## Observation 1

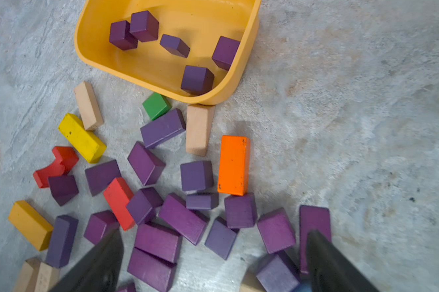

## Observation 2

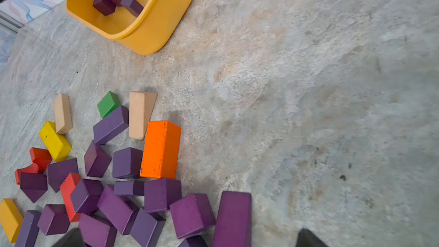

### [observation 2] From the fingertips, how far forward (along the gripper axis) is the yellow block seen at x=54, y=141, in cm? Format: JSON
{"estimate_cm": 27}

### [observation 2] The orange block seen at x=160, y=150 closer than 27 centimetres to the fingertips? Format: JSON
{"estimate": true}

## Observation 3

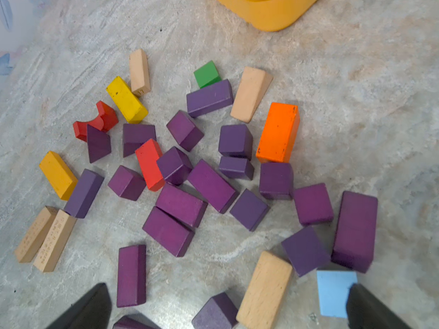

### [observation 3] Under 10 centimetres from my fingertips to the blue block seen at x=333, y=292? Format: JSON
{"estimate": false}

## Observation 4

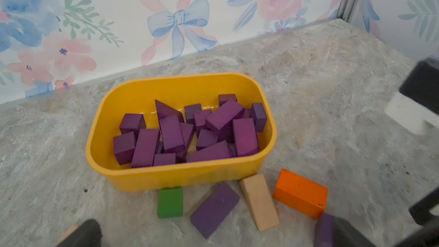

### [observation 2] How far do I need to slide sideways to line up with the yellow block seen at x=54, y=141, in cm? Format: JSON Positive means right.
{"right_cm": -26}

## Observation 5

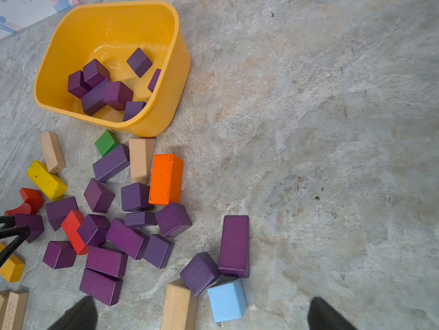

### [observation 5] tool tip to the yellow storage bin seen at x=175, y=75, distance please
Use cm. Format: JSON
{"estimate_cm": 28}

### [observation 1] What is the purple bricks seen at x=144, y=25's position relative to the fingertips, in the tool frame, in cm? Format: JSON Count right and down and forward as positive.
{"right_cm": -11, "down_cm": -5, "forward_cm": 27}

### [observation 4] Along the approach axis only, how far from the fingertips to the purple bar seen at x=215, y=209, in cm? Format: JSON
{"estimate_cm": 14}

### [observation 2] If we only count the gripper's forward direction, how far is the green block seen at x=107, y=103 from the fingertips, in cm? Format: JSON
{"estimate_cm": 26}

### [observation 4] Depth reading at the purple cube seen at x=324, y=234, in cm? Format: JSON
{"estimate_cm": 26}

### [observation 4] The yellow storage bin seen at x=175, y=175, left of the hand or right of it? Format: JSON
{"estimate": "left"}

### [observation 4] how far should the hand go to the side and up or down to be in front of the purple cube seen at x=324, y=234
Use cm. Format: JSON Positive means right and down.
{"right_cm": 12, "down_cm": 16}

